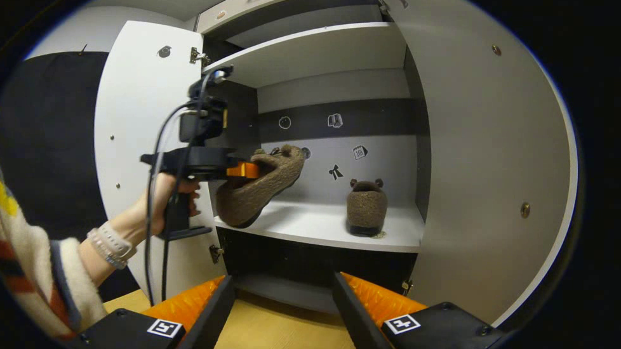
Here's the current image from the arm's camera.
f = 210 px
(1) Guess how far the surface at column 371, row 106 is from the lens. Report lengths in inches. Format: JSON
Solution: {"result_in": 21.4}
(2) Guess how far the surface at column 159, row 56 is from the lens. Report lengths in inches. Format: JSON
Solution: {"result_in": 10.9}
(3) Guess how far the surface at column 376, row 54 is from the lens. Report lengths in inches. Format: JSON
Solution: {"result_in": 16.3}
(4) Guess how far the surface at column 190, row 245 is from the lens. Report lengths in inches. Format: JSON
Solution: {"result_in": 14.2}
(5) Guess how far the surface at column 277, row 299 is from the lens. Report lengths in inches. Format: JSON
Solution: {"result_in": 14.6}
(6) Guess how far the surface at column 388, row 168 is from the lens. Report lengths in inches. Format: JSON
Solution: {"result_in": 21.9}
